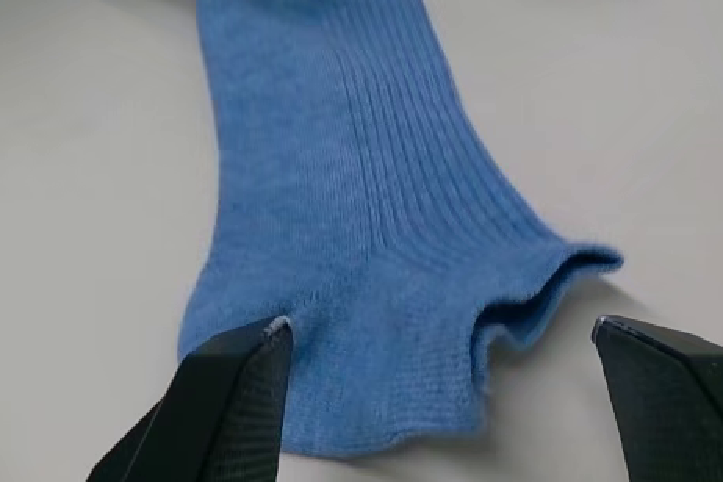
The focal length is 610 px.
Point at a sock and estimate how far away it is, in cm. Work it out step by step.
Position in the image: (373, 227)
Opposite edges: (191, 298), (457, 102)
Span in pixels = sqrt((457 - 191)^2 + (298 - 102)^2) = 330 px
Actual span: about 9.7 cm
Distance from the camera = focal length * actual span / span in pixels = 610 * 9.7 / 330 = 17.9 cm
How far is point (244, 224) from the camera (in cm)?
17.0
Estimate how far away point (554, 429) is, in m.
0.125
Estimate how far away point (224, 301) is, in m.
0.158
